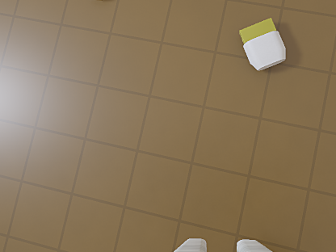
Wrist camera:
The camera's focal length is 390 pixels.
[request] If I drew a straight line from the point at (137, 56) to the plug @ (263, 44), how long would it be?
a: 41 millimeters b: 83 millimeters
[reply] b: 83 millimeters
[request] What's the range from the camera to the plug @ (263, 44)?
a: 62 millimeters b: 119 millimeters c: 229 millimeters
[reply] c: 229 millimeters
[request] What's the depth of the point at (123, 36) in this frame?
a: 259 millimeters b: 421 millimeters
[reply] a: 259 millimeters
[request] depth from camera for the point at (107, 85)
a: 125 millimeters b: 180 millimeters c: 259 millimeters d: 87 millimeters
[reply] c: 259 millimeters
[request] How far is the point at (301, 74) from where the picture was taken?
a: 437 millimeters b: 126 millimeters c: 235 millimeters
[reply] c: 235 millimeters
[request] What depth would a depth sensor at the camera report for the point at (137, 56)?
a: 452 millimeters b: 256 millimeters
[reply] b: 256 millimeters
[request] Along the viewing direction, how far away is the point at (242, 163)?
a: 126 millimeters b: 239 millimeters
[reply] b: 239 millimeters
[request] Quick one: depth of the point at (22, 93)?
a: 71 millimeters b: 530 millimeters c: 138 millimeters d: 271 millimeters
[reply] d: 271 millimeters
